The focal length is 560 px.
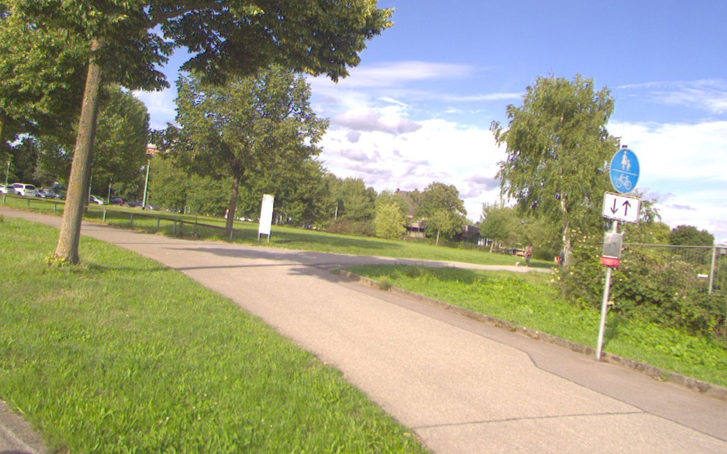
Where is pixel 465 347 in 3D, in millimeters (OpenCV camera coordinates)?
(1328, 1532, 7570)

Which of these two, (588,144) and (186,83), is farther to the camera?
(588,144)

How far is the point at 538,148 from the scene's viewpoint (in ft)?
108

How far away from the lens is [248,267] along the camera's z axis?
13687 millimetres

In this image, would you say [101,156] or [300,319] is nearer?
[300,319]

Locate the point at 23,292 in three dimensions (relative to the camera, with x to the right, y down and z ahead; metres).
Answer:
(-4.57, 0.85, 7.25)

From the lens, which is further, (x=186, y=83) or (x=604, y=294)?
(x=186, y=83)

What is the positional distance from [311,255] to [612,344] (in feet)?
42.5

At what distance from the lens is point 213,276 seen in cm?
1138

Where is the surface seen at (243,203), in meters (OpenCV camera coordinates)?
(-11.76, -2.23, 54.39)

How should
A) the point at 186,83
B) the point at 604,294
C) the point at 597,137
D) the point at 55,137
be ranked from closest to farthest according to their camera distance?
the point at 604,294 → the point at 55,137 → the point at 186,83 → the point at 597,137

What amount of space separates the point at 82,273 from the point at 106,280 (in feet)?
1.29

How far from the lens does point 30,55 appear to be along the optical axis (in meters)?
10.4

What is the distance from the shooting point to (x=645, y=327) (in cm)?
1199

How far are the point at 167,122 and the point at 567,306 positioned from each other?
14923mm

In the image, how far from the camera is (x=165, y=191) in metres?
68.3

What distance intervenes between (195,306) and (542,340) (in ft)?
17.2

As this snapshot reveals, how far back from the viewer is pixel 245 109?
20387 mm

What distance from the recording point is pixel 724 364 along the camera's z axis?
29.1ft

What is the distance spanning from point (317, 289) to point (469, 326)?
342 centimetres

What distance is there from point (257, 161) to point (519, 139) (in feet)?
55.5

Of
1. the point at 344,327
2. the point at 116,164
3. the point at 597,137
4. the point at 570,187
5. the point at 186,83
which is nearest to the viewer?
the point at 344,327

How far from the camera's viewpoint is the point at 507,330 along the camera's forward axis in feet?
30.4
